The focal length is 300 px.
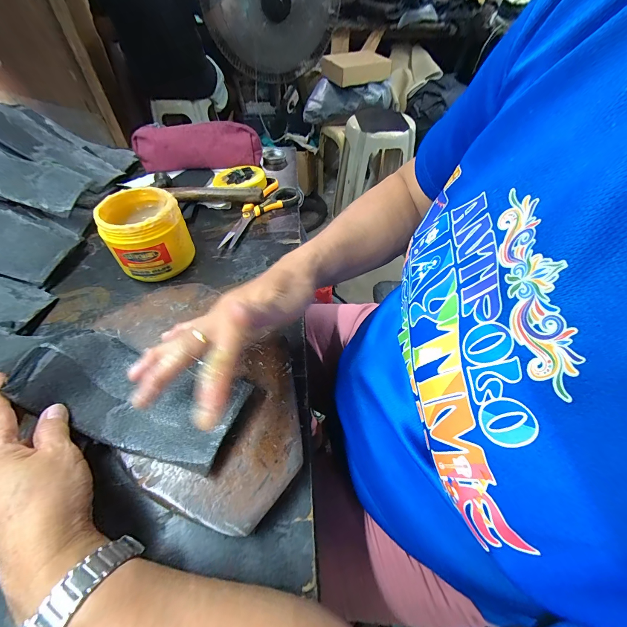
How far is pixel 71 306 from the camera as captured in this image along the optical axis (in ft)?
1.211

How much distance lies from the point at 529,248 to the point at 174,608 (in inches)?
10.45

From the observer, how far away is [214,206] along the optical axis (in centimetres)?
49.3

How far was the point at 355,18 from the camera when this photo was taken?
1402 mm

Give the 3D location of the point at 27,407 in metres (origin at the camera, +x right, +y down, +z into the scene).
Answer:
(-0.229, 0.075, 0.237)

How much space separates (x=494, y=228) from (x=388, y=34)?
5.764 feet

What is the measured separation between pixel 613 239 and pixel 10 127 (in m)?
0.729

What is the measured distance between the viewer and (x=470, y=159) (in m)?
0.204

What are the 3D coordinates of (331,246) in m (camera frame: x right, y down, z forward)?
(0.018, -0.065, 0.288)

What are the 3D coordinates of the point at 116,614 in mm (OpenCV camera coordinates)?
(-101, 155, 153)

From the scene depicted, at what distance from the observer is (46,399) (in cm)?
24.5

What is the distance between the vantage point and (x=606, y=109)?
13.7cm

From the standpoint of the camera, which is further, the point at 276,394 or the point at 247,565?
the point at 276,394

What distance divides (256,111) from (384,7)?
2.792 feet

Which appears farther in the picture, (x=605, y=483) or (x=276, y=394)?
(x=276, y=394)

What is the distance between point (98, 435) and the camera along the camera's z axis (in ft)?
0.806

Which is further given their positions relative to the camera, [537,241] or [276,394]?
[276,394]

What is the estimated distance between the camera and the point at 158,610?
0.159 meters

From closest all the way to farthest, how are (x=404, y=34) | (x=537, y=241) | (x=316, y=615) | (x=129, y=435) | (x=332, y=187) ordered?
(x=537, y=241), (x=316, y=615), (x=129, y=435), (x=404, y=34), (x=332, y=187)

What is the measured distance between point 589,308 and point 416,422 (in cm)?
13.9

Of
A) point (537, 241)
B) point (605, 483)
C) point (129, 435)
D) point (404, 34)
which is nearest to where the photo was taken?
point (605, 483)

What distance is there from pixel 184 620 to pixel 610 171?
30.1 cm

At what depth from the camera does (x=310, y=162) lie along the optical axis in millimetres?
1597
